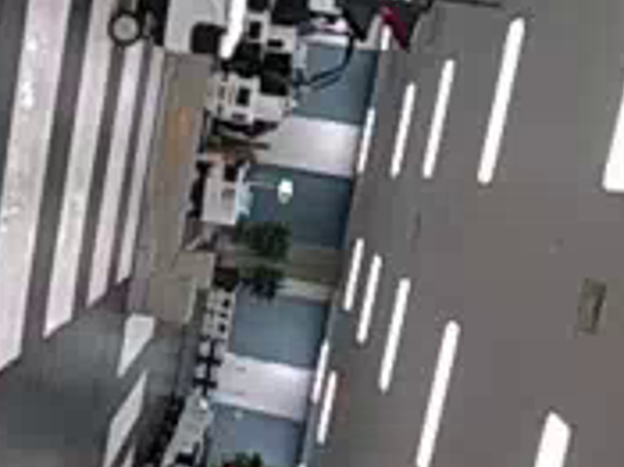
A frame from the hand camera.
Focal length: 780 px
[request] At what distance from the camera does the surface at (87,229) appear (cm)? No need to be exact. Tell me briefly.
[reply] The surface at (87,229) is at a depth of 453 centimetres.
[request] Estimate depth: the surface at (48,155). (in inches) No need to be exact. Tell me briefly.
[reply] Seen from the camera, the surface at (48,155) lies at a depth of 136 inches.
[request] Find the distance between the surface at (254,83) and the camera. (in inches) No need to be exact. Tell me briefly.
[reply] The surface at (254,83) is at a depth of 355 inches.
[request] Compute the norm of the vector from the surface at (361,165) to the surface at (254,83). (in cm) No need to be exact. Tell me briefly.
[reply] The real-world distance between the surface at (361,165) and the surface at (254,83) is approximately 568 centimetres.
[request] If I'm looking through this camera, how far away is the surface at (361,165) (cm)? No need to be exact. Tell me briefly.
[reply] Looking through the camera, the surface at (361,165) is about 1449 centimetres away.
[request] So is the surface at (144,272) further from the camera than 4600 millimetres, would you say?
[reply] yes
